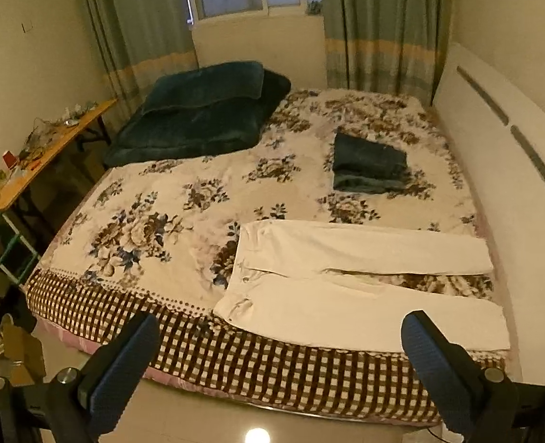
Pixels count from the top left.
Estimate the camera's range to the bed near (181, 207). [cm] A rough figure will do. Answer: 122 cm.
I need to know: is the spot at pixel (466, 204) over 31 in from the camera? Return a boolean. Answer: True
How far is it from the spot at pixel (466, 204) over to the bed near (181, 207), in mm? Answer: 1225 mm.
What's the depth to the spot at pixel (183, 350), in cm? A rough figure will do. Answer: 77 cm.
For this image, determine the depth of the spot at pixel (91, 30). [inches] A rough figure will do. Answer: 75 in.
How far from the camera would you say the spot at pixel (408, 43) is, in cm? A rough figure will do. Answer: 165 cm.
